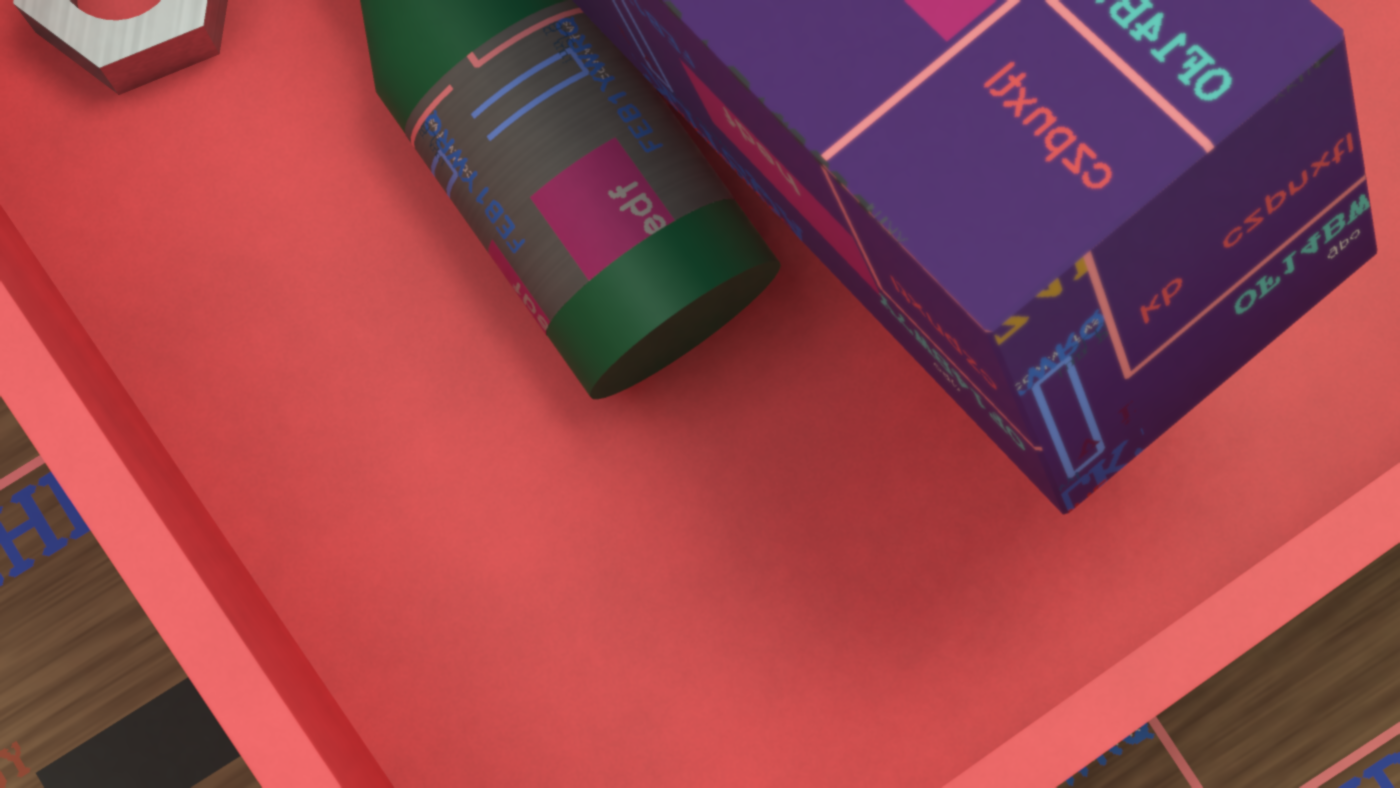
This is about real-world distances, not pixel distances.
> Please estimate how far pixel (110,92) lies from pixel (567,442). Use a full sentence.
The real-world distance between pixel (110,92) and pixel (567,442) is approximately 119 mm.
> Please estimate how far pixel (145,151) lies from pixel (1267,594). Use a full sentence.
The real-world distance between pixel (145,151) and pixel (1267,594) is approximately 259 mm.
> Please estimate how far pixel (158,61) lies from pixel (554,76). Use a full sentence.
The real-world distance between pixel (158,61) and pixel (554,76) is approximately 90 mm.
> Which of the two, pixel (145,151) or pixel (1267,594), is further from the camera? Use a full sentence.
Seen from the camera, of pixel (145,151) and pixel (1267,594) the further one is pixel (145,151).
